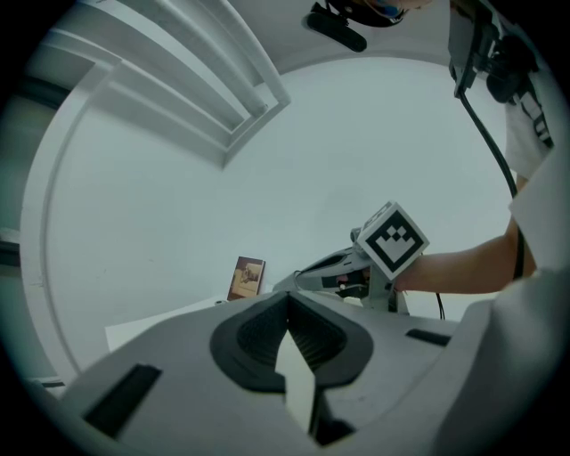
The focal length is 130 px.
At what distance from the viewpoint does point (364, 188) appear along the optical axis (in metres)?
0.517

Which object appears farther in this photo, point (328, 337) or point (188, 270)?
point (188, 270)

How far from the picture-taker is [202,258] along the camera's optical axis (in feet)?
2.628

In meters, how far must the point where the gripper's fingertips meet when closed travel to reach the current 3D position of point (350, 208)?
0.515

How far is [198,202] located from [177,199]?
139mm

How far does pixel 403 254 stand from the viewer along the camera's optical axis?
0.372ft

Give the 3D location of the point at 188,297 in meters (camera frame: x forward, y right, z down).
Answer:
(0.676, -0.620, 0.446)

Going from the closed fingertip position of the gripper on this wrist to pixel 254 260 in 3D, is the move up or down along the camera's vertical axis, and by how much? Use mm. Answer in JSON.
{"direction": "down", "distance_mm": 121}

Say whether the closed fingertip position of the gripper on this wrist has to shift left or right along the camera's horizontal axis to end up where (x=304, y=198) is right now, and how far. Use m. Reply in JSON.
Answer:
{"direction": "right", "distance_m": 0.073}

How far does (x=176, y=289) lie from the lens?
0.615 meters

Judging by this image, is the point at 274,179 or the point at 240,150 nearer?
the point at 274,179

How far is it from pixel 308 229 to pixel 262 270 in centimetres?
30.7

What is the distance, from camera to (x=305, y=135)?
665 mm

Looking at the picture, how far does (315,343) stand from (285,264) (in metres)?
0.565

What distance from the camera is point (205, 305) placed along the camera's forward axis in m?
0.543

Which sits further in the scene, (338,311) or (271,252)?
(271,252)

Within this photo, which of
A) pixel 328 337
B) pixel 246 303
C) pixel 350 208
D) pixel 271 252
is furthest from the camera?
pixel 271 252

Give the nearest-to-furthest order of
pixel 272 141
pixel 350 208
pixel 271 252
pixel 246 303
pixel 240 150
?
pixel 246 303 < pixel 350 208 < pixel 271 252 < pixel 272 141 < pixel 240 150

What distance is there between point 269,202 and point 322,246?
35.9 centimetres

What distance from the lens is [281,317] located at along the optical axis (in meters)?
0.094

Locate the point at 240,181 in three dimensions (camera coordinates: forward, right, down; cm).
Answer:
(82.6, -30.1, -29.9)

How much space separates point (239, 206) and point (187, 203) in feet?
1.058

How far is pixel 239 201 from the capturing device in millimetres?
808

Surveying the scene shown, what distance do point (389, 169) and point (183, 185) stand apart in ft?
3.546

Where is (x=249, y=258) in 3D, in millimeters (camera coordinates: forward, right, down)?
(691, -198, 169)

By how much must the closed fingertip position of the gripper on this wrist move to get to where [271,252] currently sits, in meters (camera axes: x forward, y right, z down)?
(0.558, -0.088, 0.075)

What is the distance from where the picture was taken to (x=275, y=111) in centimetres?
79.1
